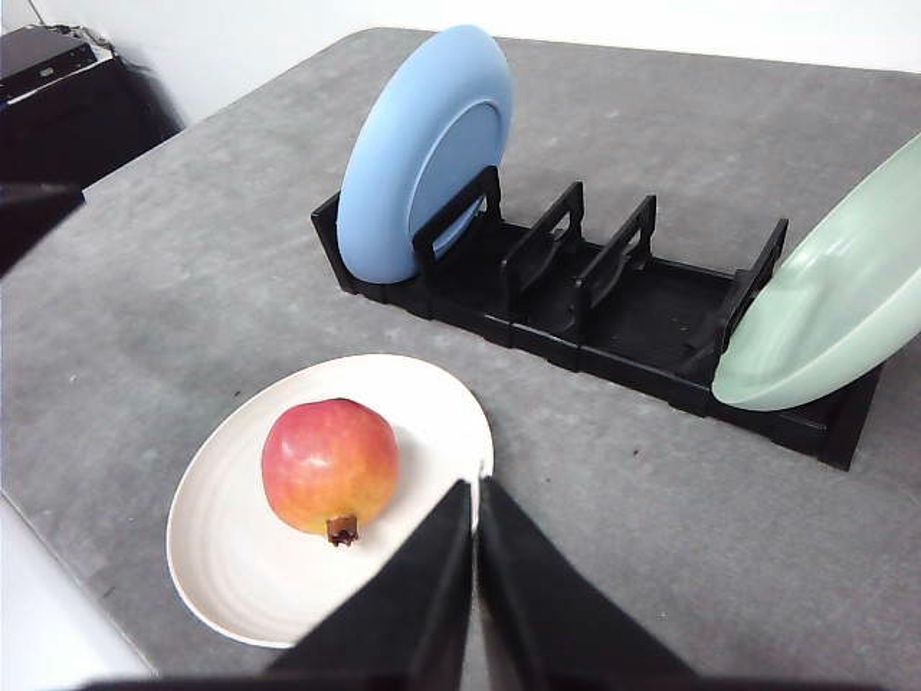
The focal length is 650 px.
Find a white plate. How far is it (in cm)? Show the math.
Position in the image: (256, 579)
Edge pixels: (176, 587), (466, 389)
Size in the image = sqrt((466 - 176)**2 + (587 - 389)**2) = 351 px
True size ~ 20.2 cm
Distance = focal length * true size / size in the image = 650 * 20.2 / 351 = 37.4 cm
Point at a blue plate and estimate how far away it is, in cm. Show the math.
Position in the image: (436, 125)
Edge pixels: (342, 255), (499, 49)
Size in the image = sqrt((499 - 342)**2 + (255 - 49)**2) = 259 px
True size ~ 18.1 cm
Distance = focal length * true size / size in the image = 650 * 18.1 / 259 = 45.4 cm
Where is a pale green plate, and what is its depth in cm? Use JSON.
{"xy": [839, 308], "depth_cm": 39.2}
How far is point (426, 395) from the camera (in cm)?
44.3
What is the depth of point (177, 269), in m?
0.639
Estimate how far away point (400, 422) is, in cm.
44.2
